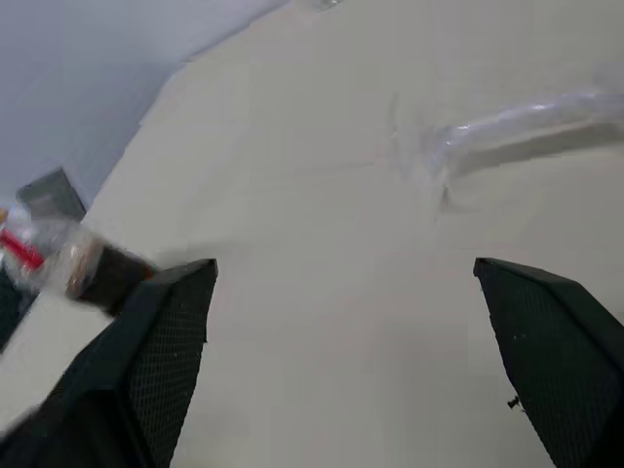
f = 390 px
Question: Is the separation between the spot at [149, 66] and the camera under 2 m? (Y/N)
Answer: Y

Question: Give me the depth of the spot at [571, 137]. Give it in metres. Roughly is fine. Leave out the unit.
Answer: 0.21

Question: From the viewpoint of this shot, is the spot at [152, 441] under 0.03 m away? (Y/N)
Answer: N

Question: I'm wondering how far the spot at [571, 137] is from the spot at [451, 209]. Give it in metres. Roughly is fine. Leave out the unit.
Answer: 0.07

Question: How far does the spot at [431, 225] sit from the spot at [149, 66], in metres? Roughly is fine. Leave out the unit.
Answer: 0.82

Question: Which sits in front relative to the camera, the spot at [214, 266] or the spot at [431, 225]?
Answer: spot at [214, 266]

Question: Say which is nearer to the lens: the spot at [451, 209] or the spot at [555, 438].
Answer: spot at [555, 438]

